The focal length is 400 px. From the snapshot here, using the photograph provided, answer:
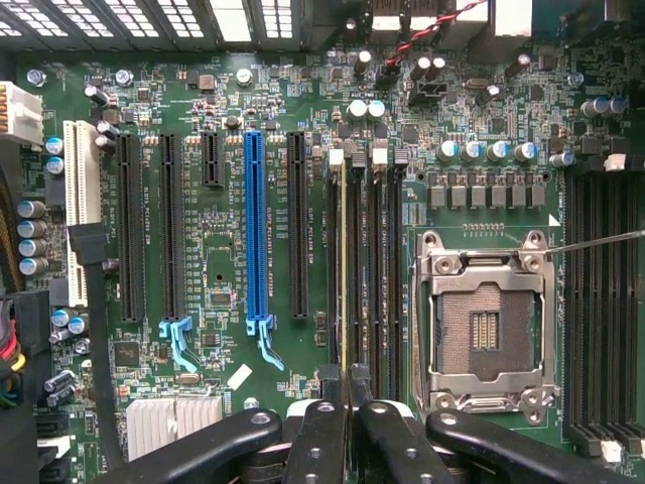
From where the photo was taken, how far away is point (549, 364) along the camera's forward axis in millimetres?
206

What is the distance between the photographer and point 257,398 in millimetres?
201

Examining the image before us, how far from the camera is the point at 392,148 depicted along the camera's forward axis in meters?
0.201

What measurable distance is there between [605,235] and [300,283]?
0.161 meters

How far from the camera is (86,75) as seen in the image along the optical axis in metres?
0.192

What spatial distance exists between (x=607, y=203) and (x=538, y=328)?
0.245 ft

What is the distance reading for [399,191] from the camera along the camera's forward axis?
0.652 feet

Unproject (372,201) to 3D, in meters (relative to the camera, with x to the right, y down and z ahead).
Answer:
(0.025, -0.023, 0.199)

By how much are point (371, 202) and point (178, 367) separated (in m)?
0.127

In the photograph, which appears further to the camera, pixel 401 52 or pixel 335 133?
pixel 335 133

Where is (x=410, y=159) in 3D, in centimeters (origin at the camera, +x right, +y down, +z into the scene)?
(4.5, -4.4, 20.2)

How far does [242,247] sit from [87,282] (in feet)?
0.235

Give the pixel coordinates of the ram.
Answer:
[345,261]

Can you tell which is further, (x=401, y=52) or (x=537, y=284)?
(x=537, y=284)

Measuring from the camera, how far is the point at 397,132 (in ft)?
0.659

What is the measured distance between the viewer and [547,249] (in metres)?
0.203

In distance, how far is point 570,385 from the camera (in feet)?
0.681

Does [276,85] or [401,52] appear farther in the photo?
[276,85]
